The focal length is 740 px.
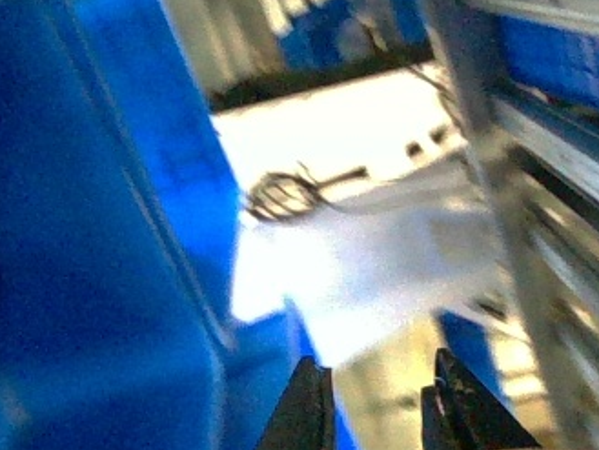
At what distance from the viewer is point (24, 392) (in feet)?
1.838

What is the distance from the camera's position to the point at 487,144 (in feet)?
3.094

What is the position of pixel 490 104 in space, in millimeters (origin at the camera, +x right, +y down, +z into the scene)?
(240, -151, 916)

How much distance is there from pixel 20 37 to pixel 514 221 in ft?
2.272

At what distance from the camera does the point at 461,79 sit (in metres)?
0.916

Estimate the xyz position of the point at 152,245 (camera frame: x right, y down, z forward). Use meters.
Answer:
(-0.109, 0.015, 0.547)

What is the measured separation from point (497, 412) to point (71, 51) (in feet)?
1.490

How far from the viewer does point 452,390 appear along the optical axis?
0.293ft

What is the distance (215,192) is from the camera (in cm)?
94.9

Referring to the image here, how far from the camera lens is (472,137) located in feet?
3.116

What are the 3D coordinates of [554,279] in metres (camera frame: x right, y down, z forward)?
(0.334, 0.072, 0.956)

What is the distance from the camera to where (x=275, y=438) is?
81mm

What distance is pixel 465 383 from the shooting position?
91 millimetres

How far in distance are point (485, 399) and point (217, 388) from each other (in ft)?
1.583

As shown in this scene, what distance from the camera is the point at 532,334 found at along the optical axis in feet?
3.351
